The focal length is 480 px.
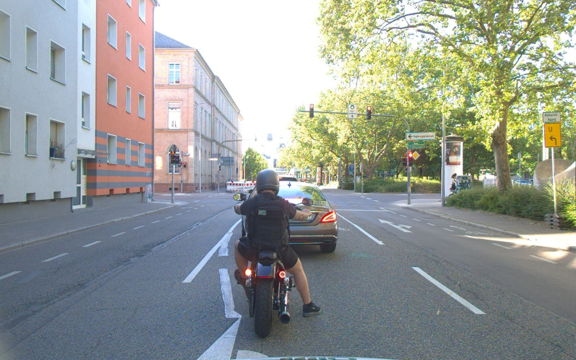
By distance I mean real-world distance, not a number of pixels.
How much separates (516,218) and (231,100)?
63.5 meters

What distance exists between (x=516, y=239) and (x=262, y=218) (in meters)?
10.6

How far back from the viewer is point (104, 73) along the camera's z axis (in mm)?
22679

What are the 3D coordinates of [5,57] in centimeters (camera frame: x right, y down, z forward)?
(-883, -350, 1491)

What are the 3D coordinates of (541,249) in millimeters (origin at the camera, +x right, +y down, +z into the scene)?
(5790, 1603, 11274)

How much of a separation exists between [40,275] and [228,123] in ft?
226

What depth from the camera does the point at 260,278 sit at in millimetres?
4431

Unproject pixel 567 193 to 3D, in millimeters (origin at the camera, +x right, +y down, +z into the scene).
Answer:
(8791, 503, 15512)

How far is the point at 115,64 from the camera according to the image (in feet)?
79.5

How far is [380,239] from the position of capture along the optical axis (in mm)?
12306

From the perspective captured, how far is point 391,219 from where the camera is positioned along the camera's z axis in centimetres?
1930

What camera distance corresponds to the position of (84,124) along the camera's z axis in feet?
69.5

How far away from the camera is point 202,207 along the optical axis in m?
26.0

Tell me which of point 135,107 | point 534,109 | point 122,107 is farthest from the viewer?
point 135,107

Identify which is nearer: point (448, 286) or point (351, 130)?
point (448, 286)

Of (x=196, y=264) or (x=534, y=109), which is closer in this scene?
(x=196, y=264)

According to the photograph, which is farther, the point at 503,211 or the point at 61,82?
the point at 503,211

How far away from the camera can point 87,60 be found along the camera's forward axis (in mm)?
21269

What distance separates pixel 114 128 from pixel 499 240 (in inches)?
734

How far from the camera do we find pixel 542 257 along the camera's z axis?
32.9ft

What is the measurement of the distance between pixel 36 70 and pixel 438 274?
49.0ft

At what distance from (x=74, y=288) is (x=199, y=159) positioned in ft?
147

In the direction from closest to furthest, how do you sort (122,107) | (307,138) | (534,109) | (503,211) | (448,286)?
(448,286) < (503,211) < (534,109) < (122,107) < (307,138)
